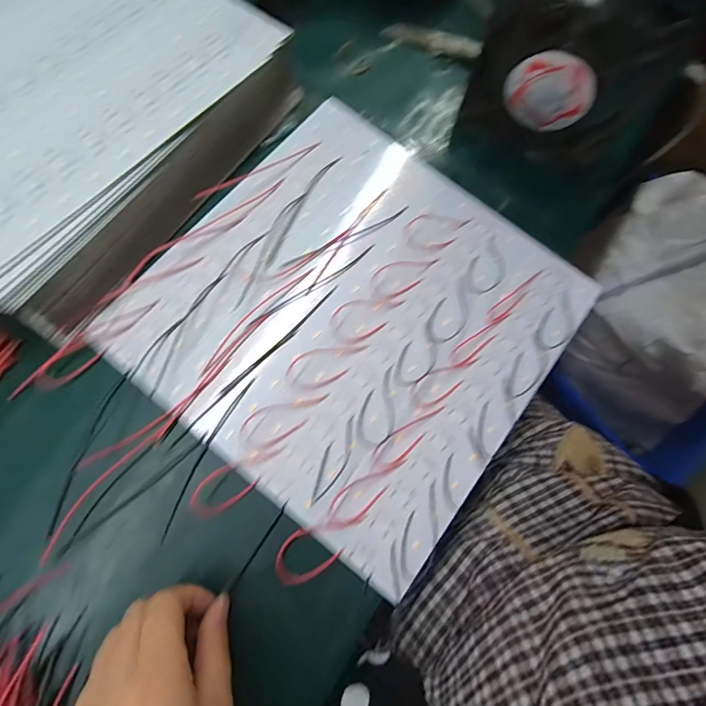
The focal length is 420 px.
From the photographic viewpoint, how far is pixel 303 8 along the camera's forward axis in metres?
0.354

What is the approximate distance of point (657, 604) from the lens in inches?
8.44

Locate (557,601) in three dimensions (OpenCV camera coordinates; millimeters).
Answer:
(114, 138, 237)

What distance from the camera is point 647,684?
0.631ft

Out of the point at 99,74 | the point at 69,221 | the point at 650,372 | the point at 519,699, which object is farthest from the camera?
the point at 650,372

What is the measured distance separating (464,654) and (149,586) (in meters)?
0.198

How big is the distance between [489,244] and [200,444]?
0.858 feet

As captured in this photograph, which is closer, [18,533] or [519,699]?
[519,699]

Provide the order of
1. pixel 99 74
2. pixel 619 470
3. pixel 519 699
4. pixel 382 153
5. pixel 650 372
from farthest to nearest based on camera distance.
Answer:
1. pixel 650 372
2. pixel 619 470
3. pixel 382 153
4. pixel 99 74
5. pixel 519 699

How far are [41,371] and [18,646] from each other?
16.1 cm

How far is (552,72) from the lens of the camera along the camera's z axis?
0.285 metres

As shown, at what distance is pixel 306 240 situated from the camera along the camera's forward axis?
0.320m

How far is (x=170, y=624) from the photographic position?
212 millimetres

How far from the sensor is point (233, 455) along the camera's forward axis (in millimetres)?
278

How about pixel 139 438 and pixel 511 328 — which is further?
pixel 511 328

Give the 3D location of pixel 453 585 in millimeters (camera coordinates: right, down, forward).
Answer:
(81, 186, 341)

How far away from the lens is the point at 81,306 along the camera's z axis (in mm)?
285

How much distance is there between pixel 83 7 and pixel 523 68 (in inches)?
12.83

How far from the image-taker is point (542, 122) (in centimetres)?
32.4

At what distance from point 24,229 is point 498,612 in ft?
1.201

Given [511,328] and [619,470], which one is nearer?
[511,328]

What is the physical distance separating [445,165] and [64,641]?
1.406 feet

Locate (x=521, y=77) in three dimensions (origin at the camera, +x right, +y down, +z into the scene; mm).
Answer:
(125, -204, 300)
